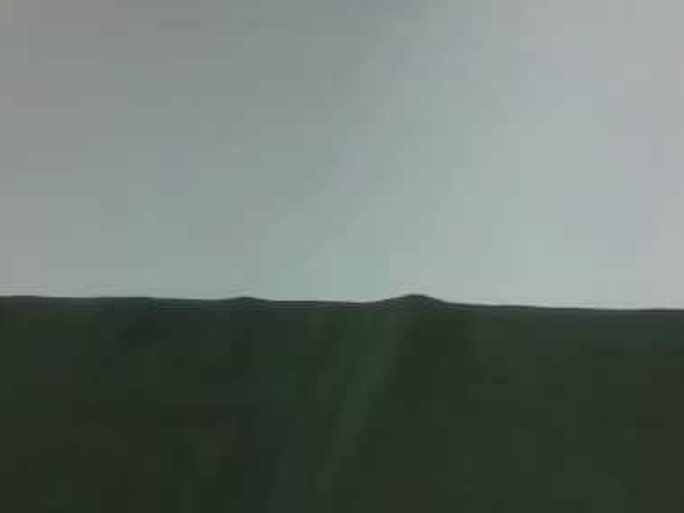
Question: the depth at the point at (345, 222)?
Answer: 0.542 m.

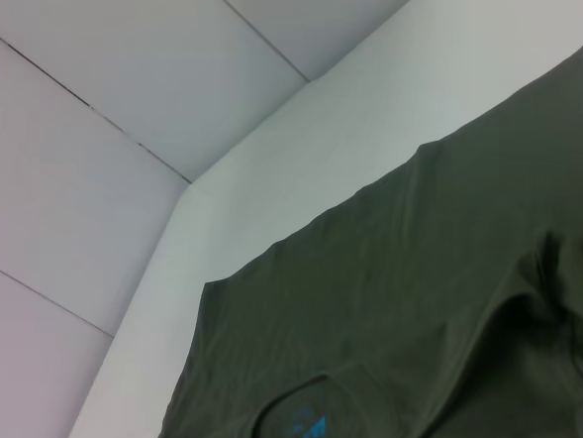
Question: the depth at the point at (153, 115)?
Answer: 1.130 m.

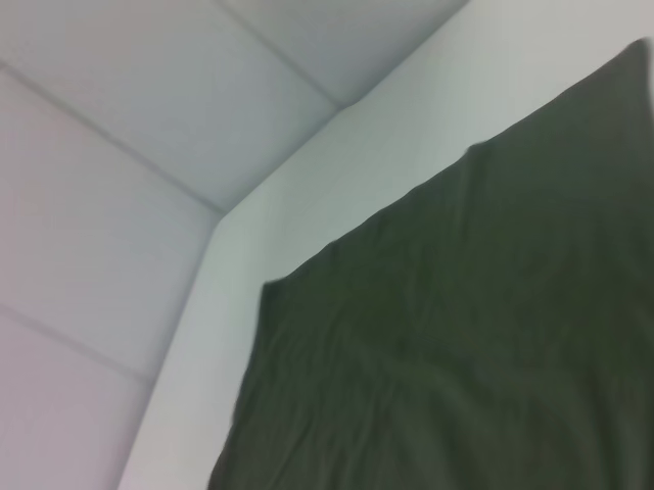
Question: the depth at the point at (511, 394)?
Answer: 0.412 m.

